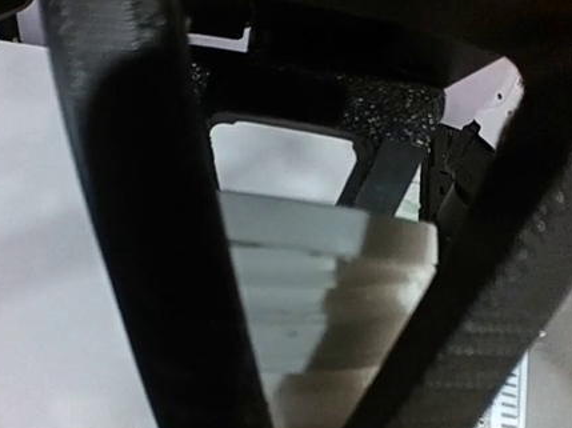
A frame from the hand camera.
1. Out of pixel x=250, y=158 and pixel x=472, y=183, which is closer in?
In the comparison between pixel x=250, y=158 and pixel x=472, y=183, the closer to the camera is pixel x=472, y=183.
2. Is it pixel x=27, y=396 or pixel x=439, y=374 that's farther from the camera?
In this photo, of pixel x=27, y=396 and pixel x=439, y=374, the more distant one is pixel x=27, y=396.
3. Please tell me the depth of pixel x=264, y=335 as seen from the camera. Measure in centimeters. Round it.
From the viewpoint of this photo, pixel x=264, y=335 is 5 cm away.
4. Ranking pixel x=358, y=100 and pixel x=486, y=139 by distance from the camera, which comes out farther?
Of pixel x=358, y=100 and pixel x=486, y=139, the one farther from the camera is pixel x=486, y=139.
